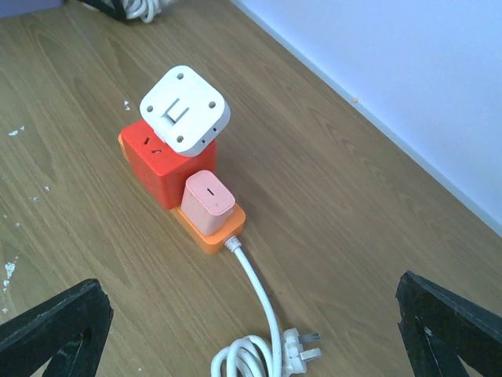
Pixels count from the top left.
Along the image's horizontal axis, which side of the pink cube at (208, 202) do the jaws fall on?
A. right
B. left
Answer:
A. right
Which way in the frame, right or left, does the red block at (161, 169) need to be nudged to align with the gripper?
A. left
B. right
Answer:
B. right
is the gripper left of the white plug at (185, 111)?
A. Yes
B. No
Answer:
B. No
In the image, to move the white plug to the pink cube at (208, 202), is the direction down or up?
A. up
B. down
Answer:
B. down
